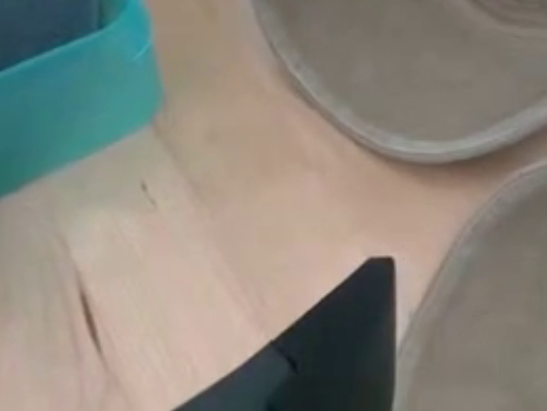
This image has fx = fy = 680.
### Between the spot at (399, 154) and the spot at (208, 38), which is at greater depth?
The spot at (208, 38).

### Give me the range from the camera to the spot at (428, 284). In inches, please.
~10.1 in.

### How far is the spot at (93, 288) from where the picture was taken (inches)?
~10.8 in.

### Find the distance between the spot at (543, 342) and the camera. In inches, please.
~9.3 in.

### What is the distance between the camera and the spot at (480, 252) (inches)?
~9.7 in.

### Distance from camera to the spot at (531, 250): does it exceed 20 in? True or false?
False.

